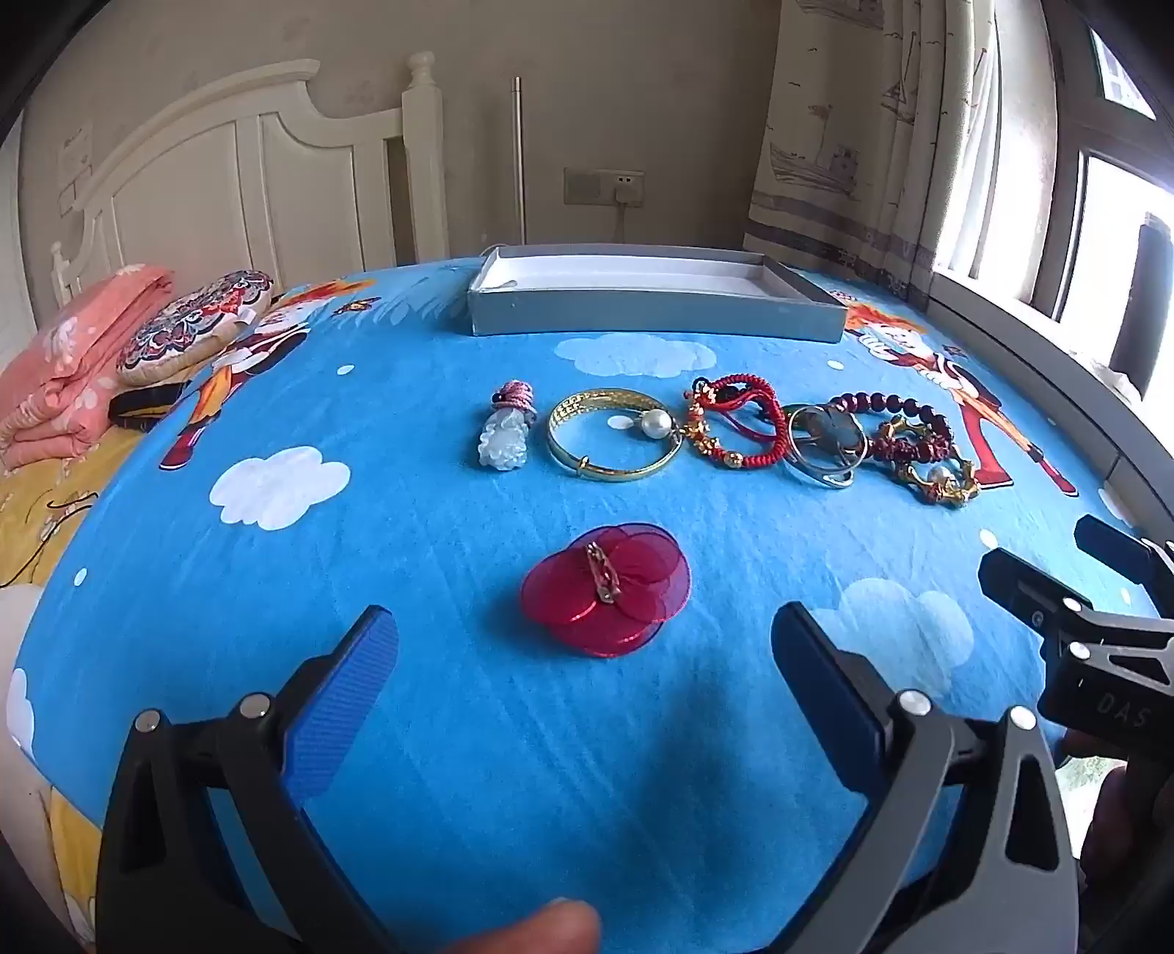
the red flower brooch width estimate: 44 mm
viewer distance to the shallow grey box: 282 mm
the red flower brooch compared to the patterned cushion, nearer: the red flower brooch
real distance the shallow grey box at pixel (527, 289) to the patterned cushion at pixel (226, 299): 681 mm
